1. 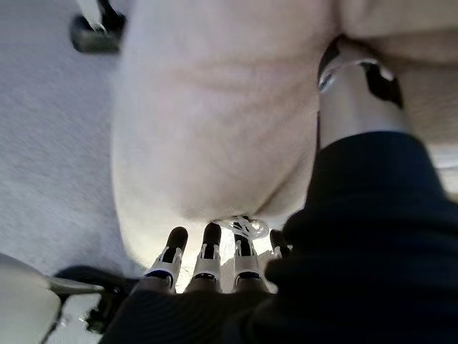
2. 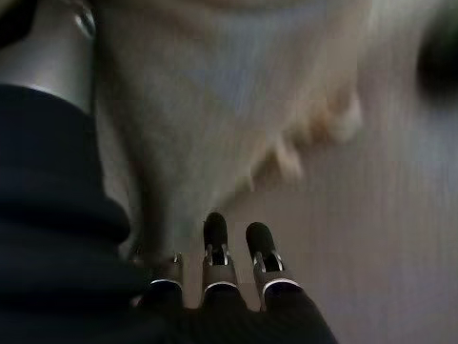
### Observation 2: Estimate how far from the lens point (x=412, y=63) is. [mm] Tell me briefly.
313 millimeters from the camera.

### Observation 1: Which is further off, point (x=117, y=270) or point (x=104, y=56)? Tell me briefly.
That would be point (x=104, y=56).

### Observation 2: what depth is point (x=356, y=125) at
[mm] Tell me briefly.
Looks like 323 millimeters.

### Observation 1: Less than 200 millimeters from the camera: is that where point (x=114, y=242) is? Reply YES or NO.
NO

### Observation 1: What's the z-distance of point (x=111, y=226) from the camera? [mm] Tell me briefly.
Around 290 millimeters.

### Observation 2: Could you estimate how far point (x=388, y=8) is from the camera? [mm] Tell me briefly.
Somewhere near 308 millimeters.

